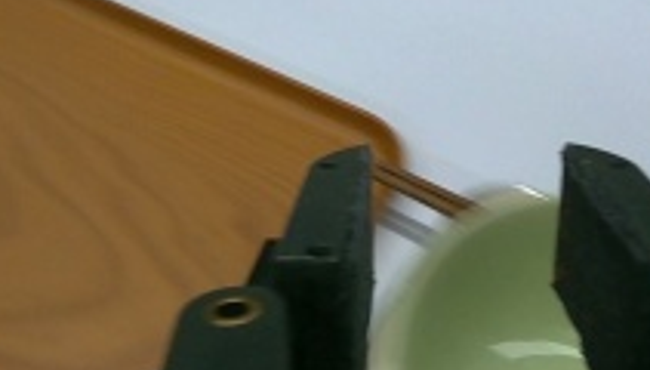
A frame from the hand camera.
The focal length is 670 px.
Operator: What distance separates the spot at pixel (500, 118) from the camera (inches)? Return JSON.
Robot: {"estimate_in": 13}
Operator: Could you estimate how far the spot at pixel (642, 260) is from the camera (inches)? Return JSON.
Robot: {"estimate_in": 3}
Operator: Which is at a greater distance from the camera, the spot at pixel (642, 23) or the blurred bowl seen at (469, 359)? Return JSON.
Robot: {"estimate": "spot at pixel (642, 23)"}
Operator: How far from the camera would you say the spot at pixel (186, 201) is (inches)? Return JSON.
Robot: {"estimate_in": 12}
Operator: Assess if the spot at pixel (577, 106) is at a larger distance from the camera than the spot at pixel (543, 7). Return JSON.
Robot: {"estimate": false}
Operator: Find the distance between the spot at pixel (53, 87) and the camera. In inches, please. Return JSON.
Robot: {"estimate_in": 14}
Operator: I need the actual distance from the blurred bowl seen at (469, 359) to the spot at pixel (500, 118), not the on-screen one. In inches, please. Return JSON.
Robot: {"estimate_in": 6}
